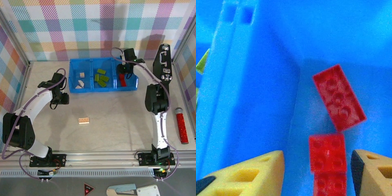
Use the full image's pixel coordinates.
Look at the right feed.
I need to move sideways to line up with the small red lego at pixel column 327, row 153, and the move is 1 cm right.
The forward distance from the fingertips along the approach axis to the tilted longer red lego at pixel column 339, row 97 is 8 cm.
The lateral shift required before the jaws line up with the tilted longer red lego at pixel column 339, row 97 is 2 cm right.
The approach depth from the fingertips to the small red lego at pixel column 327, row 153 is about 4 cm.
